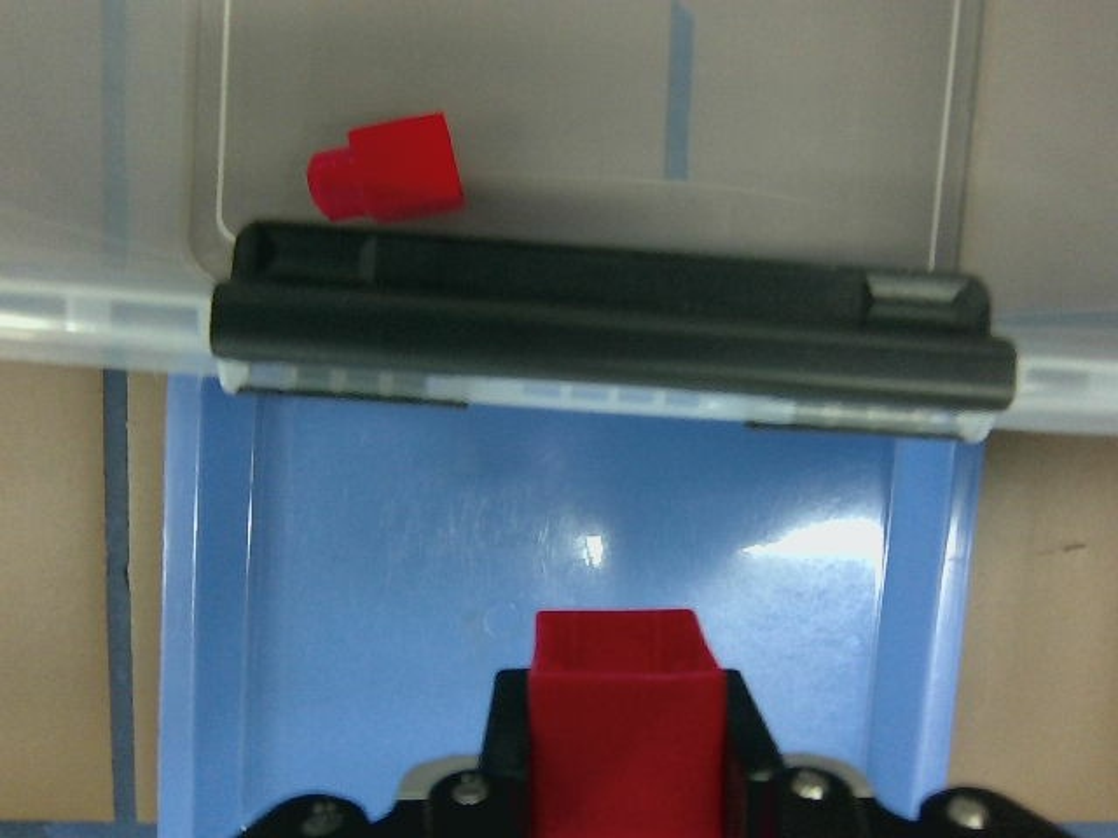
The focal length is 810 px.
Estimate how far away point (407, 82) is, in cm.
34.0
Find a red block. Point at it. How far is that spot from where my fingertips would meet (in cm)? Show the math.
Where the fingertips would meet: at (625, 712), depth ~ 16.0 cm
Red block: at (393, 173), depth ~ 31.0 cm
Forward = object depth - fingertip depth = 31.0 - 16.0 = 15.0 cm
Right of the fingertips ~ -7.8 cm
Down from the fingertips ~ -15.2 cm
Straight-line distance = sqrt(forward**2 + right**2 + down**2) = sqrt(15.0**2 + (-7.8)**2 + (-15.2)**2) = 22.7 cm
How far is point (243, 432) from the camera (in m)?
0.343
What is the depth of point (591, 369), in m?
0.182
